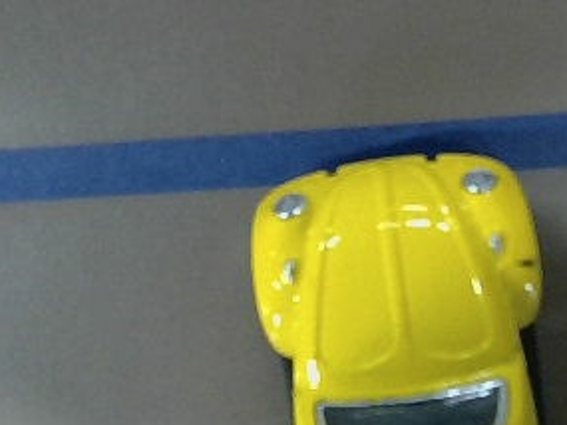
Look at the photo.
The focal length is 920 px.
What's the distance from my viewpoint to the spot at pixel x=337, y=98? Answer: Around 17.0 cm.
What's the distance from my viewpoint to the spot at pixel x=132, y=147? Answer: Around 17.7 cm.
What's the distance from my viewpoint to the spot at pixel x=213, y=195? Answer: Around 17.6 cm.
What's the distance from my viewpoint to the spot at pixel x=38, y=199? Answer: Around 18.1 cm.
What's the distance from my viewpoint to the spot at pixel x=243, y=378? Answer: Around 18.3 cm.
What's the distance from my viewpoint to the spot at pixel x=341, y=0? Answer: Around 16.6 cm.
